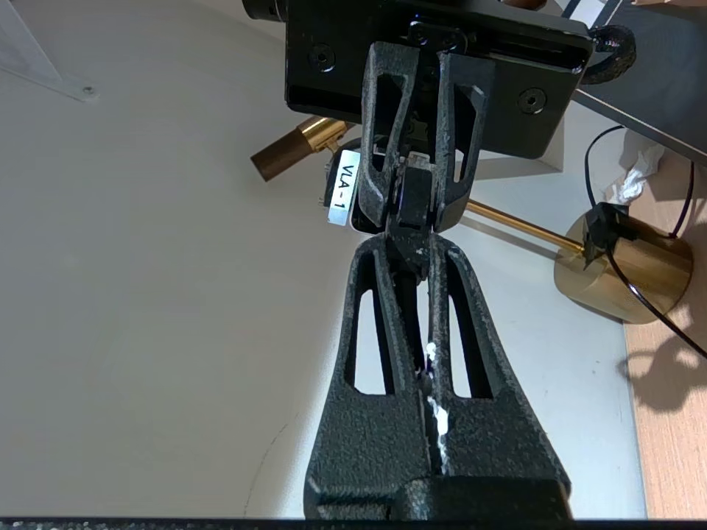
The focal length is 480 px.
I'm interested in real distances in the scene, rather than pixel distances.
The distance separating the spot at pixel [150, 274] and the spot at pixel [558, 375] is roughly 454 mm.
The Euclidean distance from the spot at pixel [163, 168] to the spot at pixel [454, 29] measures 423 mm.
A string stretched from the spot at pixel [298, 70] to the spot at pixel [259, 422] would measure 317 mm.
The depth at the spot at pixel [150, 274] is 444 mm.
The spot at pixel [298, 70] lies at roughly 175 mm from the camera.
Behind the spot at pixel [454, 29], at a greater camera distance, sits the spot at pixel [163, 168], by 352 mm.
Of the pair the spot at pixel [259, 422] and the spot at pixel [558, 375], the one farther out is the spot at pixel [558, 375].
Measured from the camera, the spot at pixel [323, 258] is 517 mm away.
